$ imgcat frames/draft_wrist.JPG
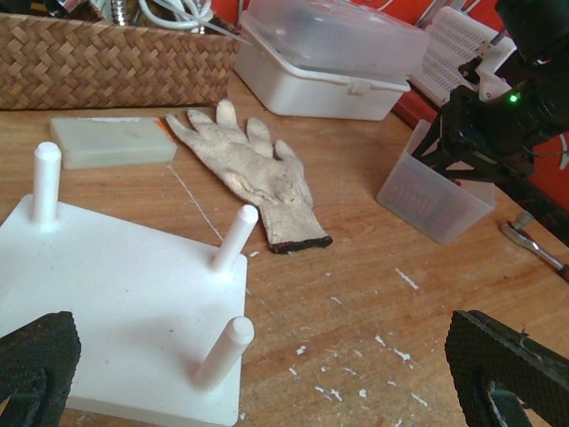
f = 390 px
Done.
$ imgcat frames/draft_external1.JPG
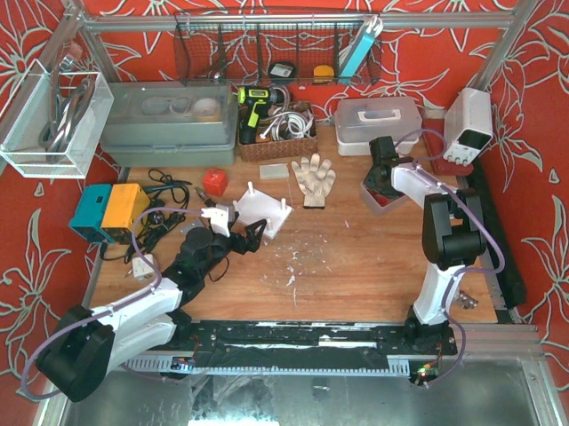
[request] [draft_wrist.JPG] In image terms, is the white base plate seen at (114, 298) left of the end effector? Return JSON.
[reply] {"result": true}
